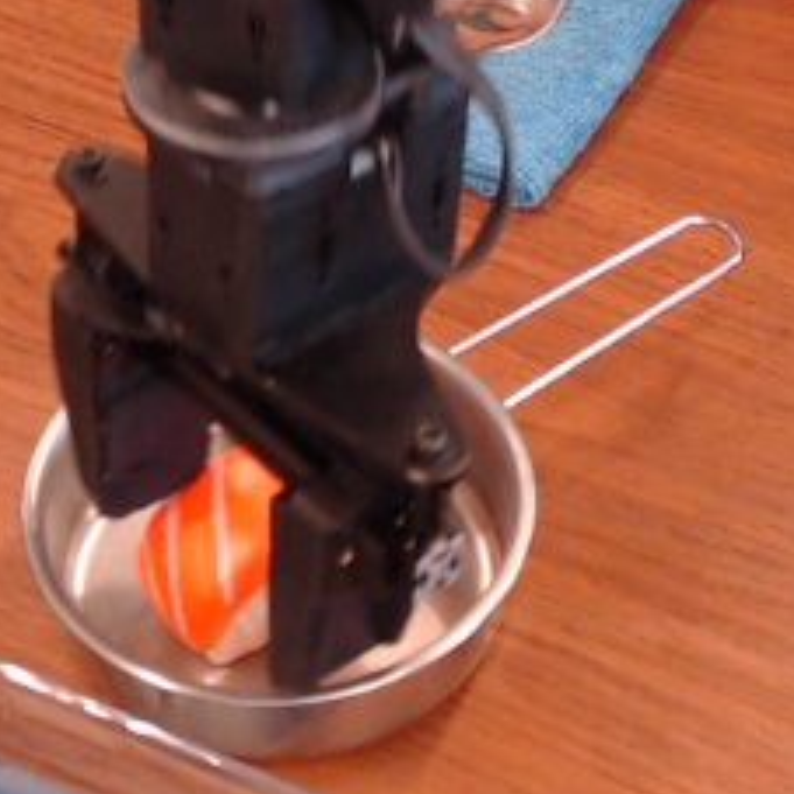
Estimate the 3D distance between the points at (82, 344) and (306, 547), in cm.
6.3
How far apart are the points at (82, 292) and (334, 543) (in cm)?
7.1
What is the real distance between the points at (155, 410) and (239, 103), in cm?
9.9
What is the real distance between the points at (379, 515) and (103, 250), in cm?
7.5
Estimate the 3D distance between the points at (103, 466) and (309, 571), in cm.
6.7
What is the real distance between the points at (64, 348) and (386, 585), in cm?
7.2
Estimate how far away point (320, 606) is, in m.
0.34
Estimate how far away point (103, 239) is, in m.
0.36
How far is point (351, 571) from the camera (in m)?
0.34
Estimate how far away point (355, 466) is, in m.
0.34
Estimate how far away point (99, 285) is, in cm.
37.3
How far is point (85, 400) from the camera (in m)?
0.38
